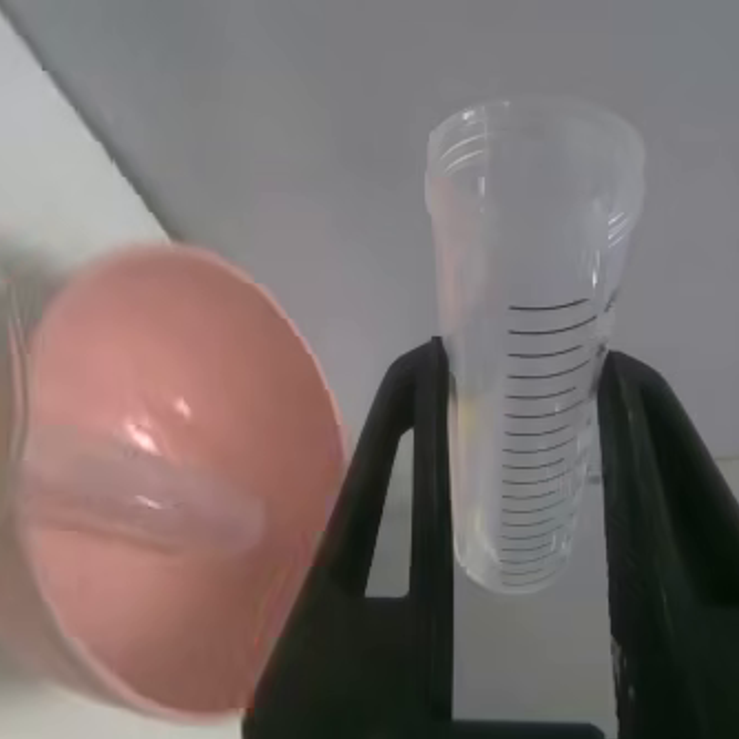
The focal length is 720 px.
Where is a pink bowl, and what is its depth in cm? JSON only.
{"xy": [173, 368], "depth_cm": 26.5}
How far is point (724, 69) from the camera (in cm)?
25.4
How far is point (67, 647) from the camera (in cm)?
16.8
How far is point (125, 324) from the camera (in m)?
0.238
